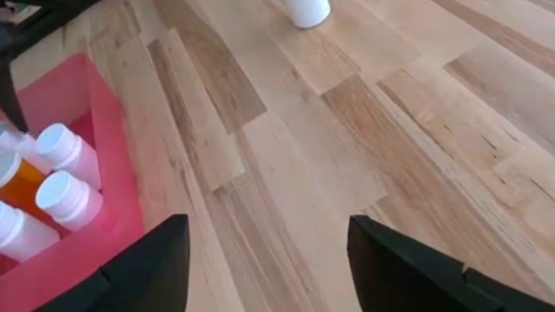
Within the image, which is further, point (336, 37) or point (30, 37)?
point (30, 37)

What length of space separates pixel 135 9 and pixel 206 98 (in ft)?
0.920

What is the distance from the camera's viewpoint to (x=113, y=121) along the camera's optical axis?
43.7 cm

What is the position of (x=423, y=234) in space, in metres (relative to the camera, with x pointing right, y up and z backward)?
(0.092, -0.050, -0.284)

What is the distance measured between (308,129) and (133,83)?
256mm

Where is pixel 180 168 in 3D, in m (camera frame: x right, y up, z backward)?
(-0.092, -0.012, -0.396)

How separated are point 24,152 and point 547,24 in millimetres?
472

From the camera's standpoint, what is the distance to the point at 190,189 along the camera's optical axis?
377 mm

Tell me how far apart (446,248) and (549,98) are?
12.8cm

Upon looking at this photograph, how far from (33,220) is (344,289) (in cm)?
28.1

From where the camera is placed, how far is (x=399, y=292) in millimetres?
83

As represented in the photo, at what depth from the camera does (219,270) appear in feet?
1.049

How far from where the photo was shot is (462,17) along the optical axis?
378mm

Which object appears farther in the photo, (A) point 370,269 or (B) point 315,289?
(B) point 315,289

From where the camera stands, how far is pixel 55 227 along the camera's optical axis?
412 mm

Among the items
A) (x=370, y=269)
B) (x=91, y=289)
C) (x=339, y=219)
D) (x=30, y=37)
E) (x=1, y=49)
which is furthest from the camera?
(x=30, y=37)

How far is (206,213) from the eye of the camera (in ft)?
1.166

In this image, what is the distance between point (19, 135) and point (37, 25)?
0.377 metres

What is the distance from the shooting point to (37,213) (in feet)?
1.339

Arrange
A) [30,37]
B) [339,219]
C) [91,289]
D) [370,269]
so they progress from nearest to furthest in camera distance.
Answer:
[91,289], [370,269], [339,219], [30,37]

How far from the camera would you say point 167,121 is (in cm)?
44.3

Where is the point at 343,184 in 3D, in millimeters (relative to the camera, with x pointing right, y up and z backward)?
(48, -21, -326)
